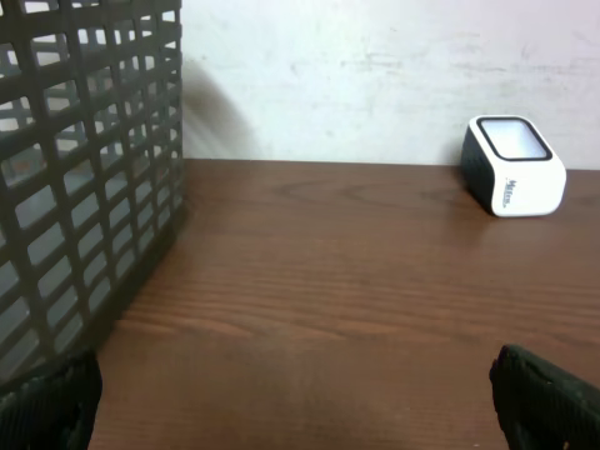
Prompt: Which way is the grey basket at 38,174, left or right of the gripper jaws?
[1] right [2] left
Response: [2] left

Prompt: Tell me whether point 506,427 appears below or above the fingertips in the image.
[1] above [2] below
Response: [2] below

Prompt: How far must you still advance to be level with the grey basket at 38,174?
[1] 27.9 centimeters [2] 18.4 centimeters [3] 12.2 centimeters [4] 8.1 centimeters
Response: [3] 12.2 centimeters

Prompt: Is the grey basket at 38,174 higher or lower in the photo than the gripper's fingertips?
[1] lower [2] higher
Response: [2] higher

